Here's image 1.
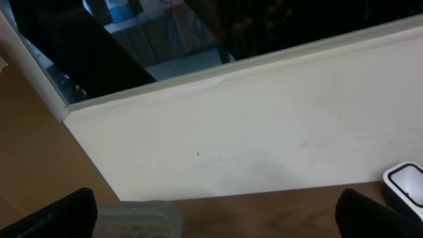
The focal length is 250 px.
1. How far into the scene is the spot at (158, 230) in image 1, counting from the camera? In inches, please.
15.5 inches
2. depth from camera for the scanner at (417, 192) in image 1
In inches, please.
19.3 inches
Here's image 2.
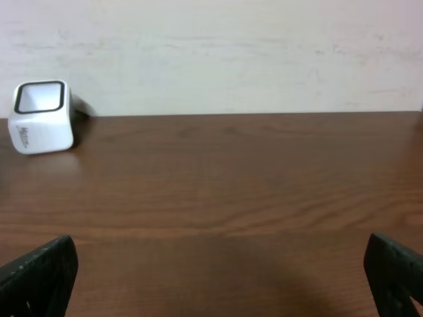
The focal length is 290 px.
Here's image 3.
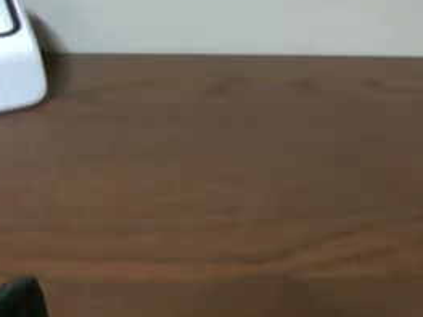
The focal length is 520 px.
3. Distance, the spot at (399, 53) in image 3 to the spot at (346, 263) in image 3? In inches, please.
14.2 inches
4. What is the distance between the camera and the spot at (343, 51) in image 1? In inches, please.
18.8 inches
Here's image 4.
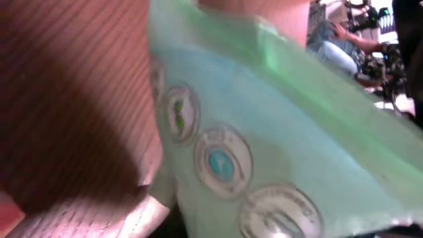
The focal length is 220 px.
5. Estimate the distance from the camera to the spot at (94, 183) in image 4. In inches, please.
4.4 inches
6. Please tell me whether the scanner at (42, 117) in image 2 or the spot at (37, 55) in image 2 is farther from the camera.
The spot at (37, 55) in image 2
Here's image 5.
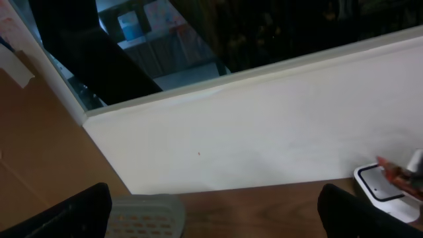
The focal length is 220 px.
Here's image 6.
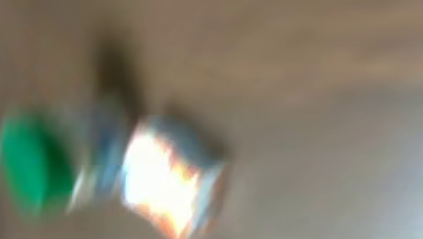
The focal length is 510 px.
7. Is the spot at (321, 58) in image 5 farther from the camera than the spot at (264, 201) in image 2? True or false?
True
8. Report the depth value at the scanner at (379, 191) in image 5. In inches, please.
19.4 inches
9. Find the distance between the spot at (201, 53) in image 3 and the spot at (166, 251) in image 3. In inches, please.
12.6 inches
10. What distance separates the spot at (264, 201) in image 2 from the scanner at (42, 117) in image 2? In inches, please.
14.0 inches
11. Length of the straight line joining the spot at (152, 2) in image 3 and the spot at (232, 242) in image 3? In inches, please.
12.9 inches
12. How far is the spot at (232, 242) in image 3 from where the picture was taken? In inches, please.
14.0 inches
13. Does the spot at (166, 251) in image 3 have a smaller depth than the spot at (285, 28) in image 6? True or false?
False
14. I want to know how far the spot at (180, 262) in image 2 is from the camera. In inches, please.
11.4 inches
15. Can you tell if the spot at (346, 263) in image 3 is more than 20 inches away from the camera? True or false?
False
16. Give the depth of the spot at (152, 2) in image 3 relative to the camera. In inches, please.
22.8 inches
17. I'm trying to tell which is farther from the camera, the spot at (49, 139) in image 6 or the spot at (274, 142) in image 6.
The spot at (49, 139) in image 6
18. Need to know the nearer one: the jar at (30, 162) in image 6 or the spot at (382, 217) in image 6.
The spot at (382, 217) in image 6
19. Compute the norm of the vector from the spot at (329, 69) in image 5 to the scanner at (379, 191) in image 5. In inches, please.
12.1 inches
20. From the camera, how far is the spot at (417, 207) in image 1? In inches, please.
18.6 inches
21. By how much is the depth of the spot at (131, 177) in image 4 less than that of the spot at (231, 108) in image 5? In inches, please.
17.6 inches
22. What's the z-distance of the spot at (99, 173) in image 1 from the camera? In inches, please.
30.8 inches
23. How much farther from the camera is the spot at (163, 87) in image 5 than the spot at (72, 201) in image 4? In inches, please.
20.7 inches
